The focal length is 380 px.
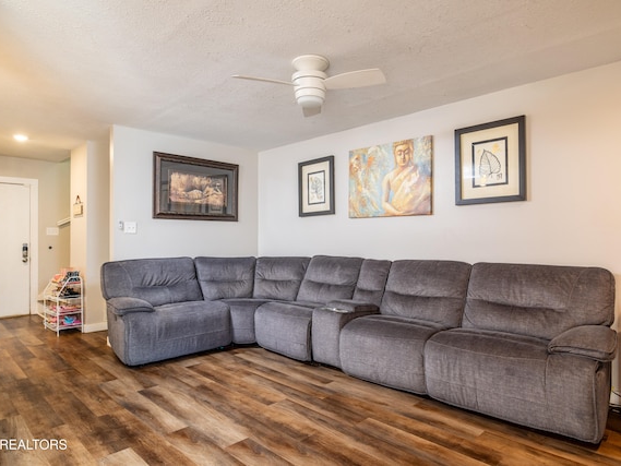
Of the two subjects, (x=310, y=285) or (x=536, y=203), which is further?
(x=310, y=285)

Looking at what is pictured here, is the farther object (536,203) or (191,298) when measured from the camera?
(191,298)

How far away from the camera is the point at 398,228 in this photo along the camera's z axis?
3905mm

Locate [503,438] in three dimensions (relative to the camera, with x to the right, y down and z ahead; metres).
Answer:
(1.12, 1.19, 2.18)

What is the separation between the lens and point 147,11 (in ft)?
6.83

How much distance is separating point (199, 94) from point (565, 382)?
3372mm

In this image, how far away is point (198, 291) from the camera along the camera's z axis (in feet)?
14.5

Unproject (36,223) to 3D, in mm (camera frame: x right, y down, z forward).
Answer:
(-4264, -151, 5994)

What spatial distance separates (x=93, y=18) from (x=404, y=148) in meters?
2.78

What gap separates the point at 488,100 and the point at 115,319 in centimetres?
397

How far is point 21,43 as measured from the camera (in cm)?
242

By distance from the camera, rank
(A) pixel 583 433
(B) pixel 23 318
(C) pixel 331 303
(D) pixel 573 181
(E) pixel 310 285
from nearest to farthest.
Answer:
(A) pixel 583 433, (D) pixel 573 181, (C) pixel 331 303, (E) pixel 310 285, (B) pixel 23 318

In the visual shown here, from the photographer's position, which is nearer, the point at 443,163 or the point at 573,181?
the point at 573,181

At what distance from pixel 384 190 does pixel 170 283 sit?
2.56m

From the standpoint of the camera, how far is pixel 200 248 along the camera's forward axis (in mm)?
4946

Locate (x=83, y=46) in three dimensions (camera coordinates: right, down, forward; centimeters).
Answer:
(-145, -119, 245)

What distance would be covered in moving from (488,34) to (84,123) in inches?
158

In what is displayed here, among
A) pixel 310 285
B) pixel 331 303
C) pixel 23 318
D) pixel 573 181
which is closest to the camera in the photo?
pixel 573 181

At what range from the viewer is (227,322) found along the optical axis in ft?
13.2

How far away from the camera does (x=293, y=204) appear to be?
5.09 m

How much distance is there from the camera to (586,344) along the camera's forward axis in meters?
2.08

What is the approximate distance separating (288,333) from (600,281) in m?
2.51

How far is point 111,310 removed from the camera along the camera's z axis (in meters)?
3.69
